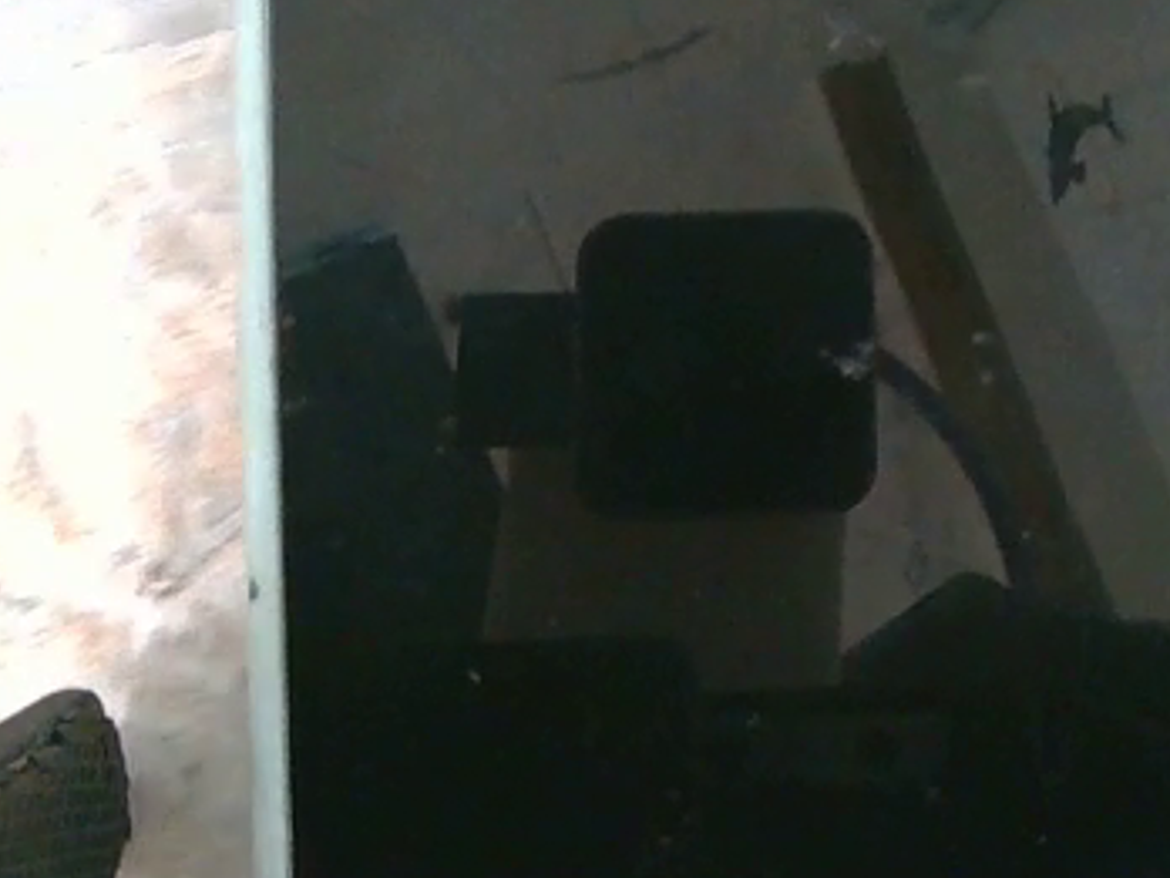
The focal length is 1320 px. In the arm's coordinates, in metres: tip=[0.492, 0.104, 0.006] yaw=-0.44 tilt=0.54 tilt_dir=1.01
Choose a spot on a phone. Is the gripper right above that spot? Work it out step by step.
Phone: at (778, 270)
Spot straight below the gripper: (712, 755)
Gap right in the picture ≈ 0.005 m
Gap up in the picture ≈ 0.037 m
Picture right, in the arm's axes = (cos(yaw), sin(yaw)) = (cos(-0.44), sin(-0.44)) = (0.905, -0.426)
Picture up, in the arm's axes = (-sin(yaw), cos(yaw)) = (0.426, 0.905)
Move = gap right × picture right + gap up × picture up = 0.005 × (0.905, -0.426) + 0.037 × (0.426, 0.905) = (0.020, 0.031) m
Goal = tip + move = (0.492, 0.104) + (0.020, 0.031) = (0.512, 0.135) m
Length of the move = √(0.020² + 0.031²) = 0.037 m
Lined up (within 0.02 m)? 0.037 ≥ 0.02, so no
